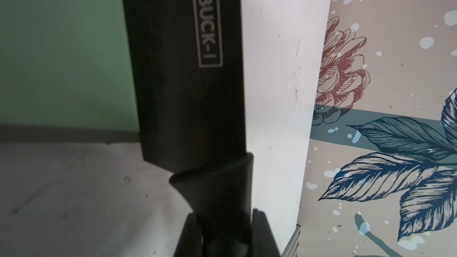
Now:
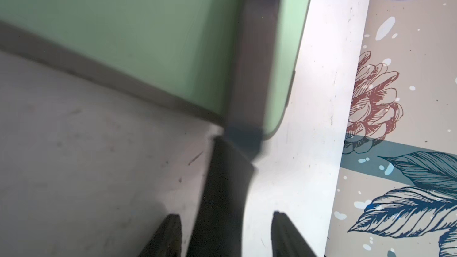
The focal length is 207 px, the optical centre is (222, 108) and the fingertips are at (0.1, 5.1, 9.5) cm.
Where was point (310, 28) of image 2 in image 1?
out of view
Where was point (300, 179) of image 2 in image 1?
[259, 164]
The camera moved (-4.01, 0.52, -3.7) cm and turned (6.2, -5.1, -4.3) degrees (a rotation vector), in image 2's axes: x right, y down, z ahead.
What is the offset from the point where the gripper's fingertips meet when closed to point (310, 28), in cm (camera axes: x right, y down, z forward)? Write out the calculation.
Match in image 1: out of view, so can't triangulate
Depth ≈ 20.8 cm
Right of the camera ≈ 8.9 cm
Down from the camera ≈ -7.6 cm
Offset = (right, down, depth) − fingertips = (8.9, -7.6, 20.8) − (0.1, 5.1, 9.5) = (8.8, -12.7, 11.3) cm
Is that point where the fingertips would close? no
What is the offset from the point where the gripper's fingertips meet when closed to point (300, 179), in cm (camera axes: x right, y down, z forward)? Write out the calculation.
Match in image 1: (259, 164)
Lens distortion: small
Without the rotation = (259, 164) rotated by (-6.2, 5.1, 4.3) degrees = (275, 194)
Shift in x = 275 − 300 = -25 px
Pixels from centre = 275 − 222 = 53 px
Depth = (focal length × move right − pixels from centre × move ahead) / shift = (207 × (-4.01) − 53 × (-3.7)) / (-25) = (-830.07 − (-196.1)) / (-25) = -633.97 / (-25) = 25.4 cm
Right of the camera ≈ 9.6 cm
Down from the camera ≈ 8.1 cm
Offset = (right, down, depth) − fingertips = (9.6, 8.1, 25.4) − (0.1, 5.1, 9.5) = (9.5, 3.0, 15.9) cm
Is that point where the fingertips would close? no
